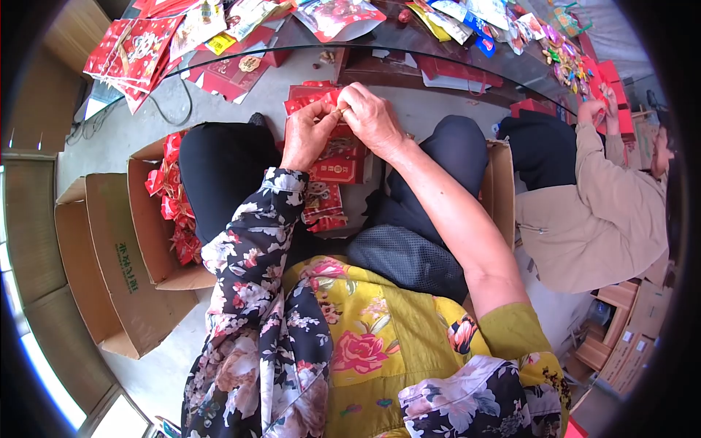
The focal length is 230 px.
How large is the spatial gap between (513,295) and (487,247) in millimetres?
75

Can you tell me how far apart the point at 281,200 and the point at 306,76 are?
2.154 feet

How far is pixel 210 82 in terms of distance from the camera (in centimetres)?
67.4

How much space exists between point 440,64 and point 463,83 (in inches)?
8.63

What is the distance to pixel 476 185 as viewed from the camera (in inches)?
12.33

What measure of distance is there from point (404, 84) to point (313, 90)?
35.1 centimetres

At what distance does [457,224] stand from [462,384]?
0.688 ft

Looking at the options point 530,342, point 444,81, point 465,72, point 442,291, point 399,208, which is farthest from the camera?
point 444,81

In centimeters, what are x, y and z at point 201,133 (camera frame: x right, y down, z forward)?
(-20.1, -11.1, 26.5)

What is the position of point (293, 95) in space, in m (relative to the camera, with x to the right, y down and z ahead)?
(-0.124, -0.302, 0.529)

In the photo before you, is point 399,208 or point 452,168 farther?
point 399,208

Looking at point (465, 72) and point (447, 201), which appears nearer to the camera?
point (447, 201)

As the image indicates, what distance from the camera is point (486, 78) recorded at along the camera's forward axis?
551mm

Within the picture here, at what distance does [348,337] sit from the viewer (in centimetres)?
22.1

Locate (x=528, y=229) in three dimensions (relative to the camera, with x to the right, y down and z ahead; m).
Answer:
(0.584, 0.060, 0.516)

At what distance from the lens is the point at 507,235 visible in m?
0.57

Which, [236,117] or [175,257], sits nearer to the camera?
[175,257]

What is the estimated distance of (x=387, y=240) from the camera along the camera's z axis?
13.92 inches

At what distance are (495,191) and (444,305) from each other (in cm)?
59.5

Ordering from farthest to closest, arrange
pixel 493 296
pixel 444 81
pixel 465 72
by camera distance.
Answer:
pixel 444 81 → pixel 465 72 → pixel 493 296

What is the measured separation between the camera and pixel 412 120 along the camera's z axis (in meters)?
0.81

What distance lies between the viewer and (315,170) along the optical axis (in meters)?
0.57

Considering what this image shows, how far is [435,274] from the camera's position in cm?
31.8
